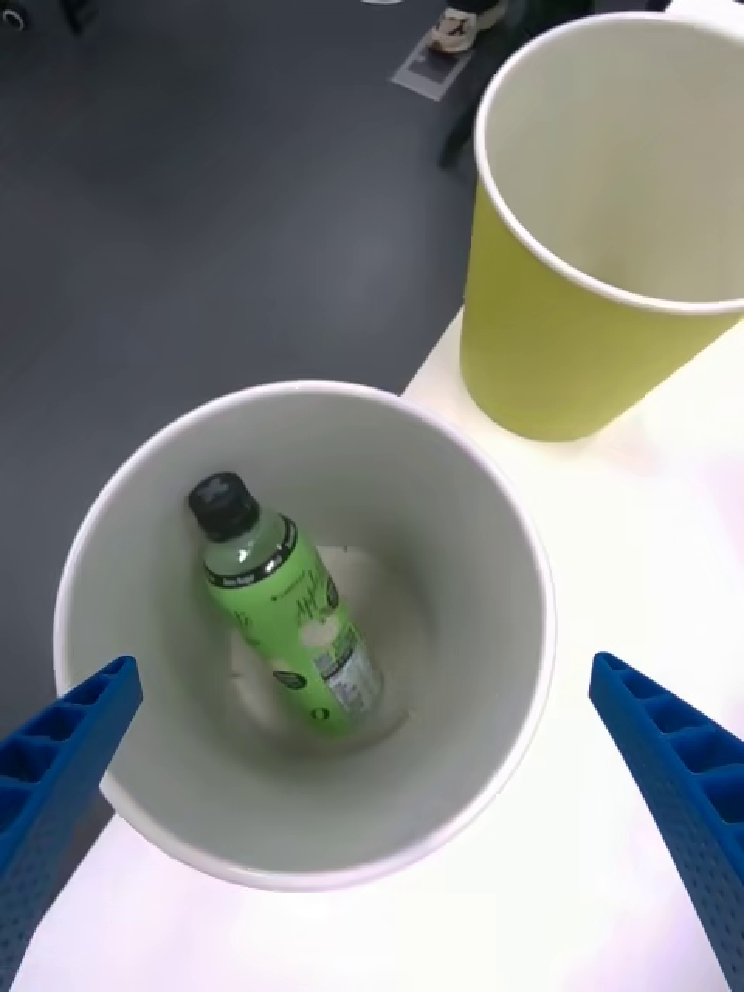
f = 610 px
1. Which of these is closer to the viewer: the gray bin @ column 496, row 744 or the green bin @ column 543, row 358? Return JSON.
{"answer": "gray bin"}
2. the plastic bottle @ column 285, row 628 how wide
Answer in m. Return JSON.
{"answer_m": 0.059}
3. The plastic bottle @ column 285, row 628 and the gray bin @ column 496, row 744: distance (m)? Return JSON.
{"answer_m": 0.129}
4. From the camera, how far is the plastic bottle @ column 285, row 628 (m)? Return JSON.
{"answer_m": 0.330}
